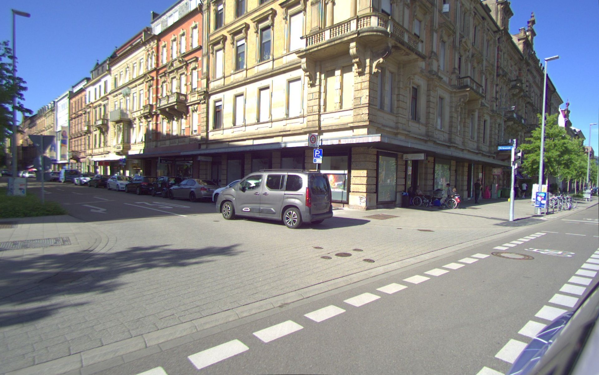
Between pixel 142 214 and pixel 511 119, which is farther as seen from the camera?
pixel 511 119

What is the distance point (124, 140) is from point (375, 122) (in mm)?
33235

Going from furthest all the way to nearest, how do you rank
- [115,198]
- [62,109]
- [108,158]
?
[62,109] → [108,158] → [115,198]

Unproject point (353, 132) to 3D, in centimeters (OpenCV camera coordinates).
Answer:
(307, -258, 1632)

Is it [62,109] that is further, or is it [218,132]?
[62,109]

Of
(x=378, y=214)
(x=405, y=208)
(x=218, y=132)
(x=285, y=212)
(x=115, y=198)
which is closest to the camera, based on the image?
(x=285, y=212)

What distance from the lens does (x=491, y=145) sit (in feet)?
101

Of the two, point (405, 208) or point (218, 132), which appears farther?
point (218, 132)

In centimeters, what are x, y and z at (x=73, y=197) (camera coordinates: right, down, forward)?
(-1453, 84, 2026)

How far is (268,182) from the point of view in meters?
10.3

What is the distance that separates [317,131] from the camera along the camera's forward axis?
699 inches

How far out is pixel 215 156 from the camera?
25.7 metres

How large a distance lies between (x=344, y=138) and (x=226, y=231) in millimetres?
7808

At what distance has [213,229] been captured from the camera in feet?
29.4

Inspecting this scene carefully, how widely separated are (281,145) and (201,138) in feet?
38.6

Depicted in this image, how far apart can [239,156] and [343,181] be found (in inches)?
362

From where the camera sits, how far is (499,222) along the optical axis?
12.7 metres

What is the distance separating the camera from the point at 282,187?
32.4 ft

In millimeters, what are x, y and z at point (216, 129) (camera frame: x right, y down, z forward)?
(-6435, -4200, 25096)

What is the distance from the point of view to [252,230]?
8.96m

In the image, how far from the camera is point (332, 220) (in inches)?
471

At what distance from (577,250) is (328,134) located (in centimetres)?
1198

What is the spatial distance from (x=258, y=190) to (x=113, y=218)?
5508 millimetres
